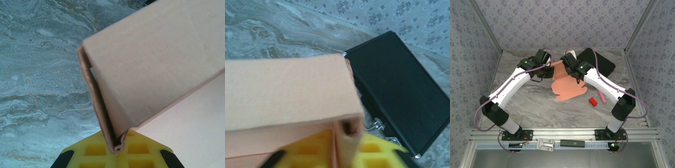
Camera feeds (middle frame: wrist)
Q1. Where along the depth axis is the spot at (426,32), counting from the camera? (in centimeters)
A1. It's about 47.0cm away.

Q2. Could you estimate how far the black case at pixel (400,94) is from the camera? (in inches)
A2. It's roughly 13.2in from the lens.

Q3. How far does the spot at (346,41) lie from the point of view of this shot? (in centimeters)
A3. 43.6cm, roughly.

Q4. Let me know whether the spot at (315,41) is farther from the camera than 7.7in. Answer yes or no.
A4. Yes

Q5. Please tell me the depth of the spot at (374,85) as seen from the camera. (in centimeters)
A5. I'd estimate 32.5cm.

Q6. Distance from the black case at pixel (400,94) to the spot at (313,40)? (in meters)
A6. Estimated: 0.285m.

